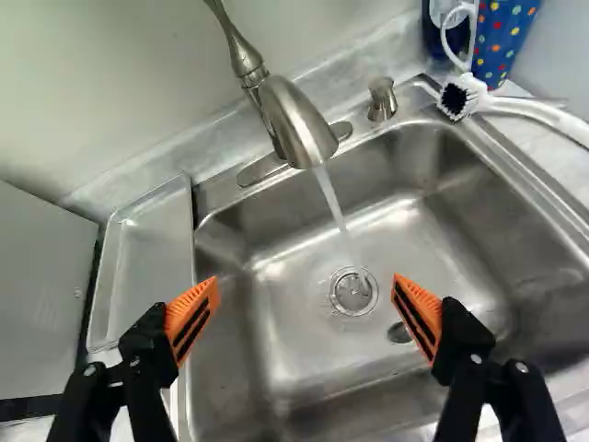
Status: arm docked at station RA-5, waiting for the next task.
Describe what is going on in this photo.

Water is running from a brushed metal faucet into an empty stainless steel sink. The two fingers of a gripper reach in from the bottom of the view. A shallow tray lies to the left of the sink, and a brush and a dotted item are at the top right.

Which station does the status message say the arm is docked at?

The arm is docked at station RA-5.

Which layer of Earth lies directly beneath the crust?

The mantle

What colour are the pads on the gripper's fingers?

The pads are orange with black parts.

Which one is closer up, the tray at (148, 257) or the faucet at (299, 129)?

faucet

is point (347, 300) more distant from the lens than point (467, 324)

yes

